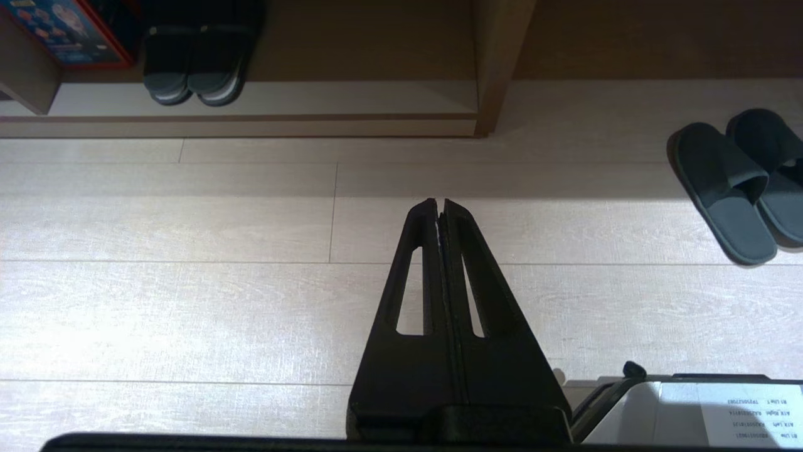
Input: Can you estimate how long the slipper at <723, 179> is?
Output: Measured end to end, the slipper at <723, 179> is approximately 26.7 cm.
